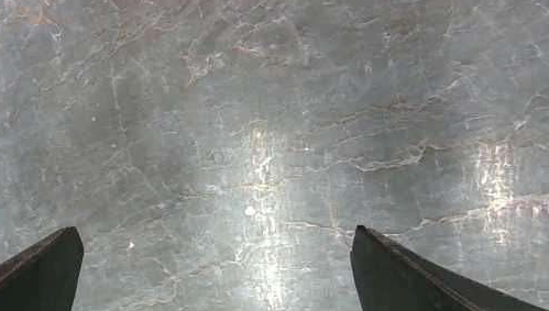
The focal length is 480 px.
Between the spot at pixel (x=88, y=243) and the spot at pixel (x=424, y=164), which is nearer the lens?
spot at pixel (x=424, y=164)
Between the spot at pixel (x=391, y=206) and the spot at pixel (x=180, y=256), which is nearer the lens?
spot at pixel (x=391, y=206)
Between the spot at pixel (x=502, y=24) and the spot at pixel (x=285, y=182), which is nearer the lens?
spot at pixel (x=502, y=24)
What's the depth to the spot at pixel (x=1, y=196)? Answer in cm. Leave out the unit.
37.4
